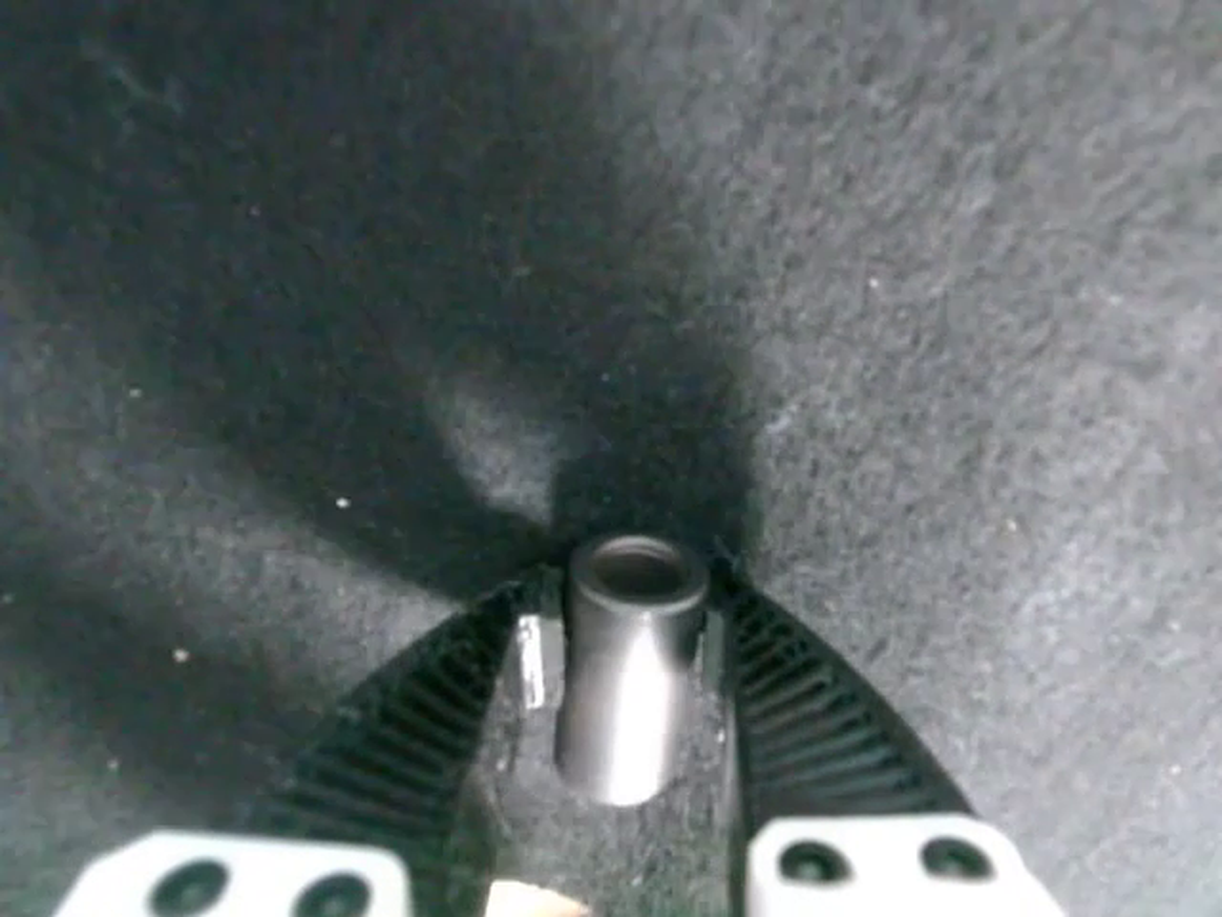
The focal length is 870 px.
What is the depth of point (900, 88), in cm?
10.4
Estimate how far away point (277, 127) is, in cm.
10.8
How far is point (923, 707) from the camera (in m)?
0.148
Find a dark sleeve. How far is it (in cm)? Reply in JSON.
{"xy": [629, 673], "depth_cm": 11.7}
